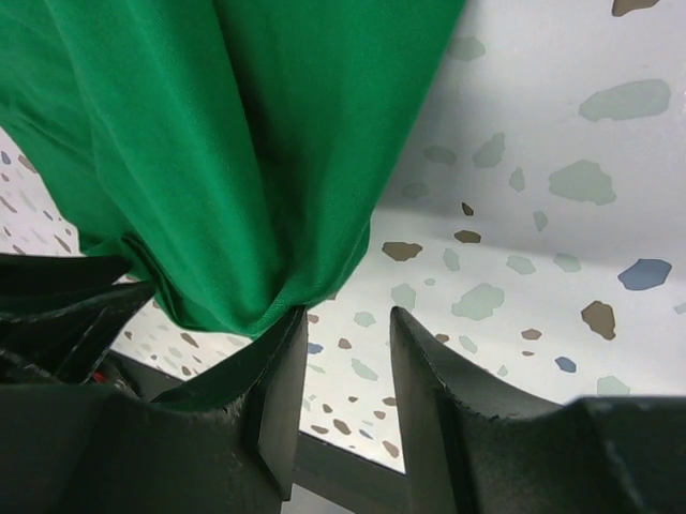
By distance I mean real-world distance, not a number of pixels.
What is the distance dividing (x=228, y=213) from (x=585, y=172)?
11.3cm

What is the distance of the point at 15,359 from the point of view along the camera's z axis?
21.2 centimetres

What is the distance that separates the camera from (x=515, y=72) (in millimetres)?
122

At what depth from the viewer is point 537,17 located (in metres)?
0.112

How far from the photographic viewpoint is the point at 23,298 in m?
0.216

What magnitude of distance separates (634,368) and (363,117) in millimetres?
144

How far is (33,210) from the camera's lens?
0.346m

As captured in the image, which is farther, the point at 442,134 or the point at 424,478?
the point at 442,134

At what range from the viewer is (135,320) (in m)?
0.390

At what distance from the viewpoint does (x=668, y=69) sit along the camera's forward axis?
106 mm

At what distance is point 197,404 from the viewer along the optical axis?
0.065 m

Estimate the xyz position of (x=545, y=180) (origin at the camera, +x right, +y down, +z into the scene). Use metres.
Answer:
(0.063, -0.027, 0.138)

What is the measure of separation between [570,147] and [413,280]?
87 mm

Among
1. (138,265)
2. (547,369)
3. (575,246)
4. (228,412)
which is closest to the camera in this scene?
(228,412)

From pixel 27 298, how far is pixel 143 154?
139 mm

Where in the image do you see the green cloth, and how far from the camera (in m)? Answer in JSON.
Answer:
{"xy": [193, 161], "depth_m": 0.133}

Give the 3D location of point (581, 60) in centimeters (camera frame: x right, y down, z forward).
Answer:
(6.2, -5.5, 11.3)

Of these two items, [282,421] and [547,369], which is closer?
[282,421]
